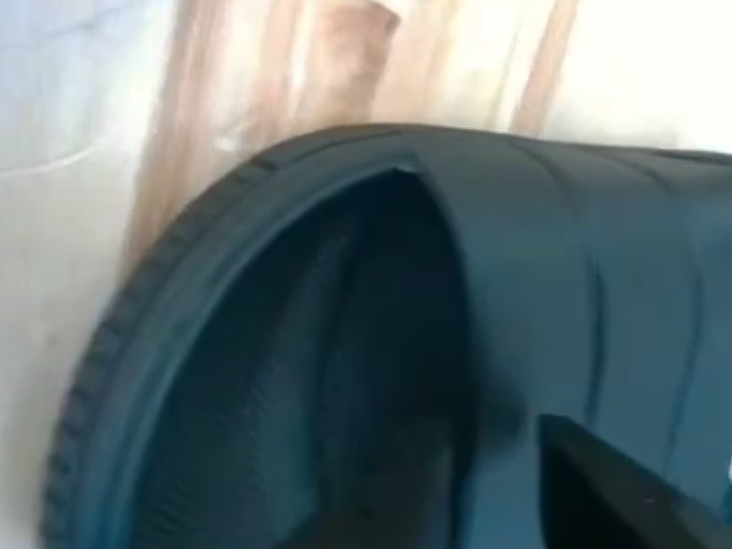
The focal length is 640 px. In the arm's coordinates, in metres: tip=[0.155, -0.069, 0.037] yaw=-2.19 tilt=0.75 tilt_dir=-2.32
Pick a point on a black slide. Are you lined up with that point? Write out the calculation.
Black slide: pixel (420, 287)
Where the gripper would land if it went straight down: (502, 445)
Offset right in the image ≈ 0.000 m
Offset up in the image ≈ 0.023 m
Image right, in the arm's axes = (cos(yaw), sin(yaw)) = (cos(-2.19), sin(-2.19)) = (-0.580, -0.814)
Image up, in the arm's axes = (-sin(yaw), cos(yaw)) = (0.814, -0.580)
Move = offset right × image right + offset up × image up = 0.000 × (-0.580, -0.814) + 0.023 × (0.814, -0.580) = (0.019, -0.013) m
Target = tip + move = (0.155, -0.069) + (0.019, -0.013) = (0.174, -0.082) m
Length of the move = √(0.019² + (-0.013)²) = 0.023 m
Lined up (within 0.02 m)? 0.023 ≥ 0.02, so no
